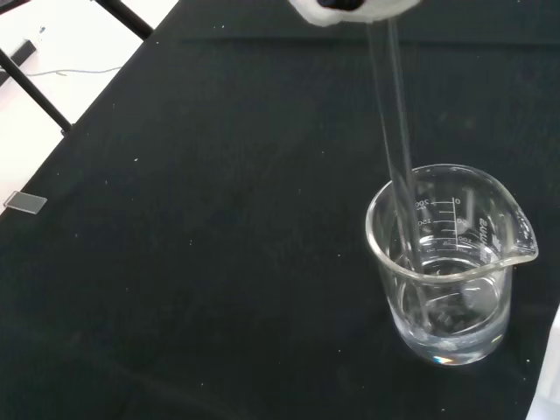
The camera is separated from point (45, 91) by one hundred ninety-eight centimetres.
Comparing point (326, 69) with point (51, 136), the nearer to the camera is point (326, 69).
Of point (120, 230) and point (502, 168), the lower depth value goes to point (502, 168).
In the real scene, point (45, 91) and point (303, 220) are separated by one hundred eighty-seven centimetres, point to point.
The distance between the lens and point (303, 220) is forty centimetres.
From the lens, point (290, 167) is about forty-four centimetres away.
